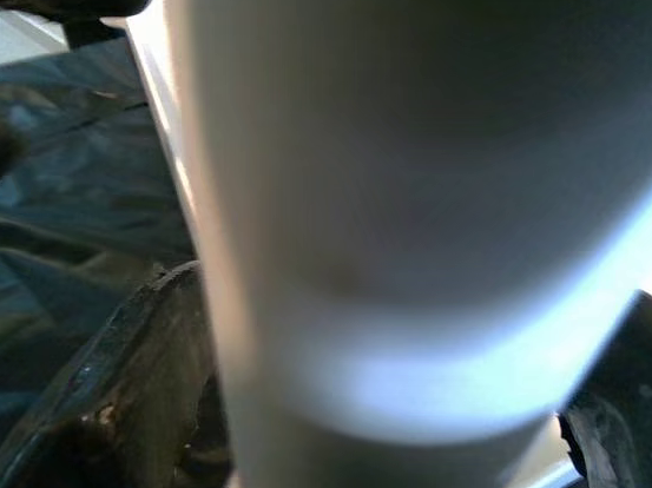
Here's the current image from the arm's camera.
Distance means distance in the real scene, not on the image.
Straight-line distance, the spot at (145,310) to the spot at (612,224): 69 millimeters.
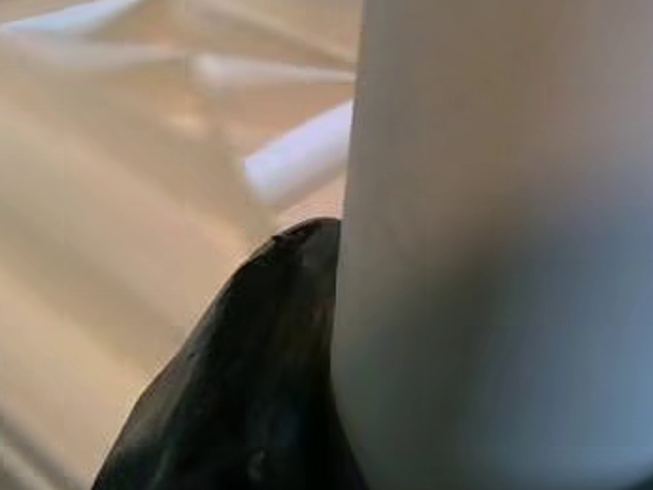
Straight-line distance, the spot at (17,447) to the spot at (487,219): 173 millimeters.
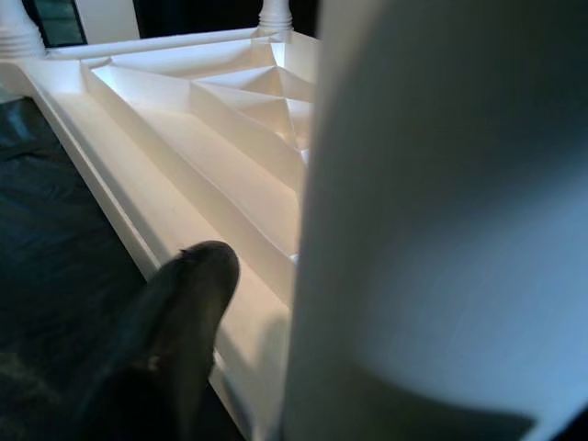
Straight-line distance, the spot at (99,62) to the spot at (467,135): 388 millimeters.
